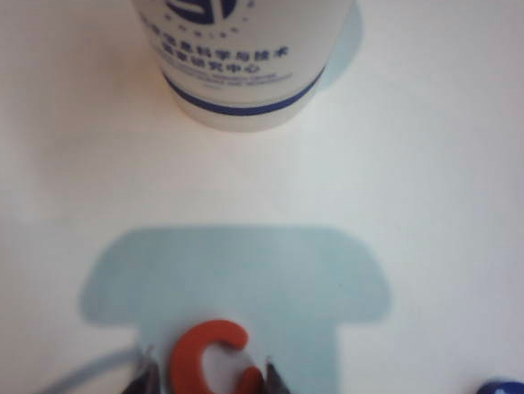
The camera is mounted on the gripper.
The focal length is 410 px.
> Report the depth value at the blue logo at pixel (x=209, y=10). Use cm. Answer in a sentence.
Judging by eye, the blue logo at pixel (x=209, y=10) is 8.2 cm from the camera.
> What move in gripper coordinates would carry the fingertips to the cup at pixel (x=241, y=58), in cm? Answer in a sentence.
The fingertips will meet the cup at pixel (x=241, y=58) after a gripper-frame move of 0.7 cm right, 6.2 cm up and 3.8 cm forward.
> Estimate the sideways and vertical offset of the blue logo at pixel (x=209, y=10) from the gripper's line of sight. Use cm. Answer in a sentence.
Aiming the tool tip at the blue logo at pixel (x=209, y=10) without moving forward requires 0.1 cm right and 7.3 cm up.
